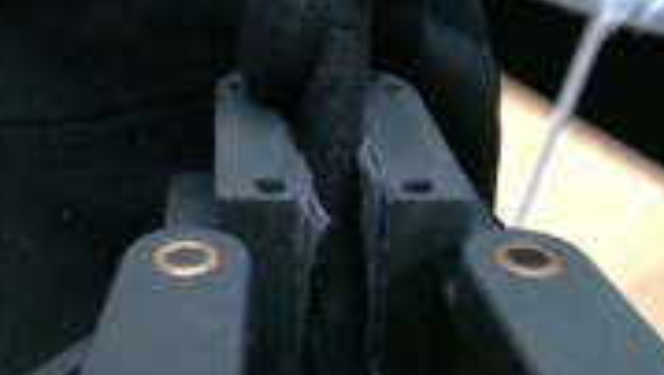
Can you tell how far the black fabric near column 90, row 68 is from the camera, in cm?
The depth is 15.6 cm.
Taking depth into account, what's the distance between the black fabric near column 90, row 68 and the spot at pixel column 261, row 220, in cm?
Roughly 9.2 cm.
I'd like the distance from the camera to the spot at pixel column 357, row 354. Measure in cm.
Estimated at 9.1 cm.
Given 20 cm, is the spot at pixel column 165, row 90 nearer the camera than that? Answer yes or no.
yes
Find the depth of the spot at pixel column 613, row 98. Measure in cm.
Somewhere near 89.6 cm.
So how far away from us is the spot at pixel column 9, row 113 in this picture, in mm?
About 154 mm from the camera.
